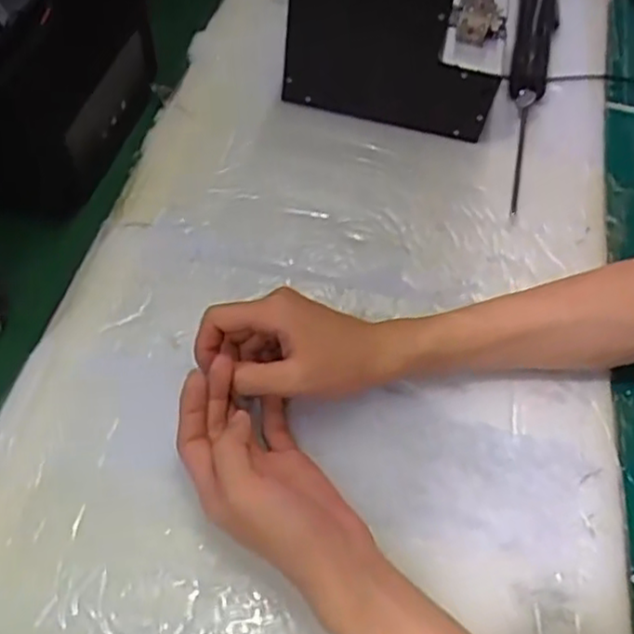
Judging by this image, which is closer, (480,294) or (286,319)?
(286,319)

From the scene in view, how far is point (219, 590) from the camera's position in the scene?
1.289 ft

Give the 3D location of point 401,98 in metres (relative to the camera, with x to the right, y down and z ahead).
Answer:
(0.071, -0.185, 0.574)

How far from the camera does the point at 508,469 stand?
449 millimetres

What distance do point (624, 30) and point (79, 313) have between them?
64.8cm

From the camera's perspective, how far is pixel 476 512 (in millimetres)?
432

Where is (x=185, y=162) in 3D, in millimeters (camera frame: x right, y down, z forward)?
(-109, -128, 567)

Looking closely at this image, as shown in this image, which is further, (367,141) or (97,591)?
(367,141)

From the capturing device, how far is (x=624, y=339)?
45.5cm

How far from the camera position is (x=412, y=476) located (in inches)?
17.39

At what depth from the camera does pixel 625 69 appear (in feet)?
2.333

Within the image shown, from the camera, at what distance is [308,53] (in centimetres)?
54.0

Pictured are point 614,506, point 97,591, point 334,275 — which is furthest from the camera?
point 334,275

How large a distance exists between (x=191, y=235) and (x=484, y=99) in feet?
0.880

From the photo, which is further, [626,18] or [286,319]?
[626,18]

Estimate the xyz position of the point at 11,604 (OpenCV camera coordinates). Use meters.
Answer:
(-0.164, 0.154, 0.379)

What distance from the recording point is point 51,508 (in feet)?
1.325

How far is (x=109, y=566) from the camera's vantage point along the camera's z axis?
0.393 metres

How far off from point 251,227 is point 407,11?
201 mm

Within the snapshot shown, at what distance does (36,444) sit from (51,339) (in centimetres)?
7.6

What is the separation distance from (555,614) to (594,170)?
37.2cm

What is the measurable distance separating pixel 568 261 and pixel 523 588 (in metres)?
0.259

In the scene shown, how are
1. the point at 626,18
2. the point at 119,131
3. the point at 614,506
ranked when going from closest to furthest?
the point at 614,506
the point at 119,131
the point at 626,18
